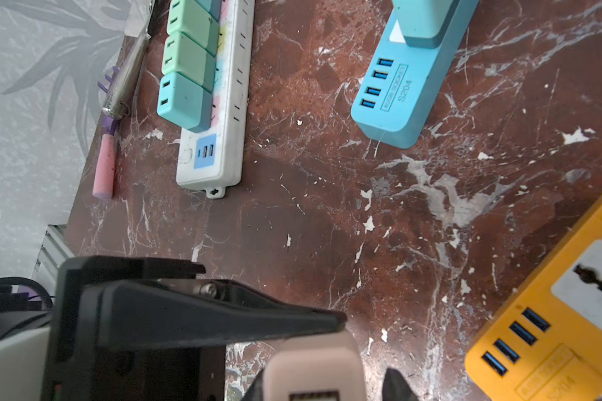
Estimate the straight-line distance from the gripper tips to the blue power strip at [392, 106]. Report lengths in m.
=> 0.178
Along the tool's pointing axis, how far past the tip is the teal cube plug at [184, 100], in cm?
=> 24.2
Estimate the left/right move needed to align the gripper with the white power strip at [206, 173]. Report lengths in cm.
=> 13.1 to the left
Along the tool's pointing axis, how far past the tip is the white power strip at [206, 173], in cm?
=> 22.9
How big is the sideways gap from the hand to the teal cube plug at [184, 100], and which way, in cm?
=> 14.6 to the left
